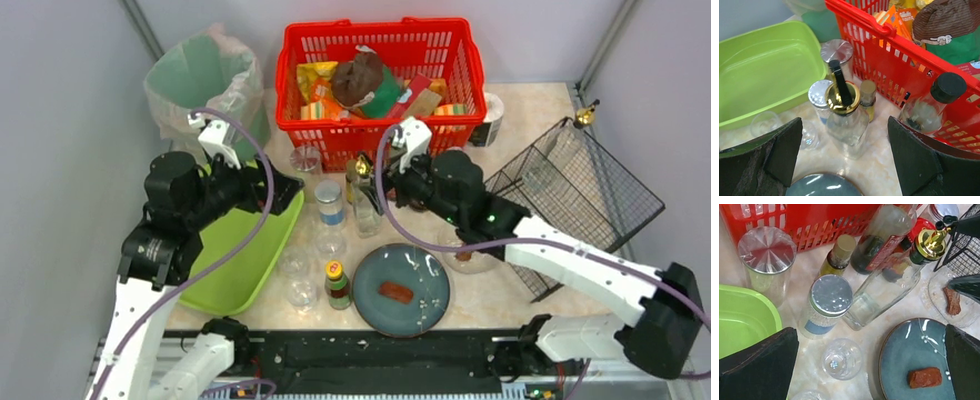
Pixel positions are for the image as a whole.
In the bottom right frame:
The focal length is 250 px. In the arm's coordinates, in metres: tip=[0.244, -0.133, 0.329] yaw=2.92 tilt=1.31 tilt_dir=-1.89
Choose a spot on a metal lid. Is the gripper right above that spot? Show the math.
Metal lid: at (766, 249)
Spot straight below the gripper: (807, 385)
Error right in the picture ~ -0.082 m
Error up in the picture ~ 0.142 m
Picture right, in the arm's axes = (cos(yaw), sin(yaw)) = (cos(2.92), sin(2.92)) = (-0.976, 0.220)
Picture up, in the arm's axes = (-sin(yaw), cos(yaw)) = (-0.220, -0.976)
Move = error right * picture right + error up * picture up = -0.082 * (-0.976, 0.220) + 0.142 * (-0.220, -0.976) = (0.049, -0.157) m
Goal = tip + move = (0.244, -0.133) + (0.049, -0.157) = (0.293, -0.290) m
Length of the move = sqrt(0.049**2 + (-0.157)**2) = 0.164 m
Lined up (within 0.02 m)? 0.164 >= 0.02, so no
